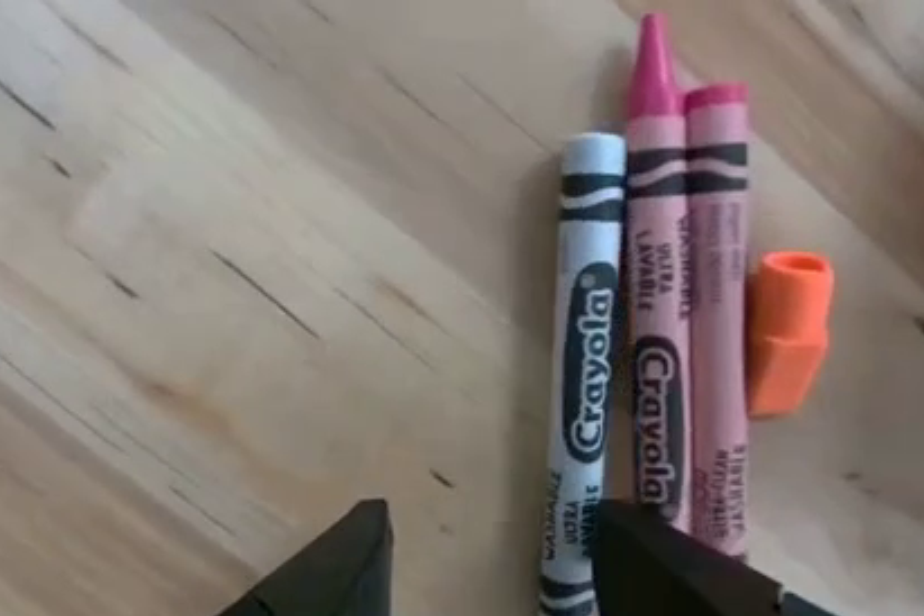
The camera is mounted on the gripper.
(1) Were the wrist camera rolled upside down about its lens axis, would the orange stub show up to the left or right of the white crayon?
Solution: Left.
(2) Which side of the orange stub would you tap to send it toward the middle of the picture, right or left?
Solution: Right.
(3) Compared with the white crayon, does the orange stub have more room between it and the photo's top edge?
Solution: No.
